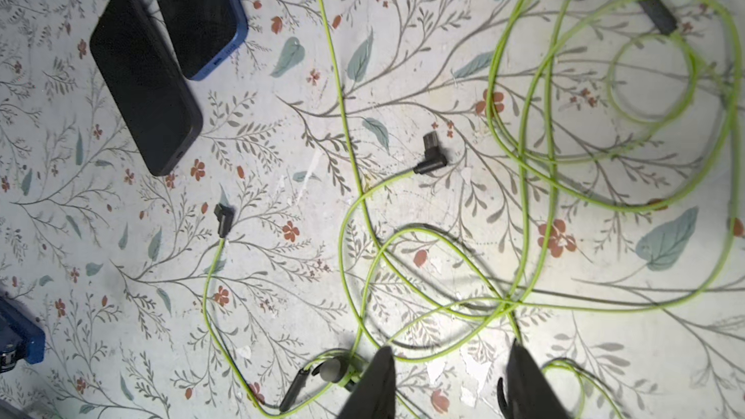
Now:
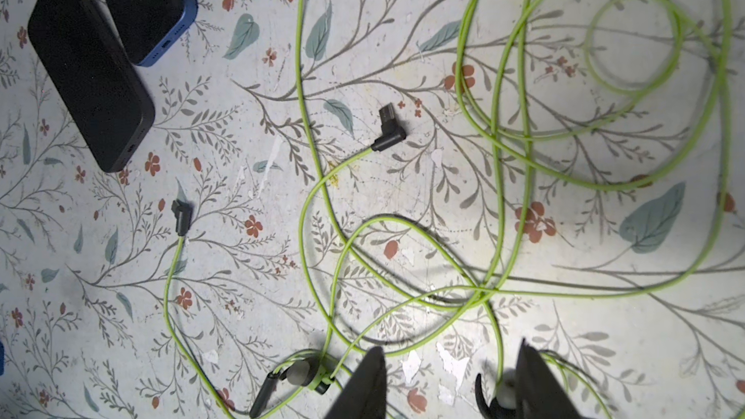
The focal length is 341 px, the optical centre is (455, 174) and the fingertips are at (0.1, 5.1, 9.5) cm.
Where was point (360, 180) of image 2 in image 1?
[393, 192]
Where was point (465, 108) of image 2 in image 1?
[495, 130]
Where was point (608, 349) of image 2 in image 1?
[622, 359]
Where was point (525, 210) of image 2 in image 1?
[548, 227]
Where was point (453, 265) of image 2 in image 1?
[478, 275]
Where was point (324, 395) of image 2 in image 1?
[351, 392]
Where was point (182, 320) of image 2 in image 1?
[219, 316]
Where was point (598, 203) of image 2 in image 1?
[617, 223]
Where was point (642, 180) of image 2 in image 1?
[658, 204]
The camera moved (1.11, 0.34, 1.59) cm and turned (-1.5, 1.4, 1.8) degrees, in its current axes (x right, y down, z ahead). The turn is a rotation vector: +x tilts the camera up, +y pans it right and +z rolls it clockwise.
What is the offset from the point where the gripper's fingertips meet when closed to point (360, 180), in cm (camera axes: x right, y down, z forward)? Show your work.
In image 1: (393, 192)
Lens distortion: small
Corrected for the turn = (393, 192) rotated by (1.5, -1.4, -1.8) degrees = (385, 185)
Shift in x = 385 - 360 = 25 px
Pixels from centre = 385 - 455 = -70 px
Depth = (focal length × move right - pixels from centre × move ahead) / shift = (341 × 1.11 - (-70) × 1.59) / 25 = (378.51 - (-111.3)) / 25 = 489.81 / 25 = 19.6 cm
Right of the camera = (x - centre x) × depth / focal length = (360 - 455) × 19.6 / 341 = -5.5 cm
Down from the camera = (y - centre y) × depth / focal length = (180 - 174) × 19.6 / 341 = 0.3 cm
Offset = (right, down, depth) - fingertips = (-5.5, 0.3, 19.6) - (0.1, 5.1, 9.5) = (-5.6, -4.8, 10.1) cm
If I closed now, would that point be between the fingertips? no
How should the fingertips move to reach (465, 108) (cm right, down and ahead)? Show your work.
In image 1: (495, 130)
Lens distortion: small
Corrected for the turn = (495, 130) rotated by (1.5, -1.4, -1.8) degrees = (485, 120)
Shift in x = 485 - 465 = 20 px
Pixels from centre = 485 - 455 = 30 px
Depth = (focal length × move right - pixels from centre × move ahead) / shift = (341 × 1.11 - 30 × 1.59) / 20 = (378.51 - 47.7) / 20 = 330.81 / 20 = 16.5 cm
Right of the camera ≈ 0.5 cm
Down from the camera ≈ -3.0 cm
Offset = (right, down, depth) - fingertips = (0.5, -3.0, 16.5) - (0.1, 5.1, 9.5) = (0.4, -8.1, 7.0) cm
If I closed now, would that point be between the fingertips? no
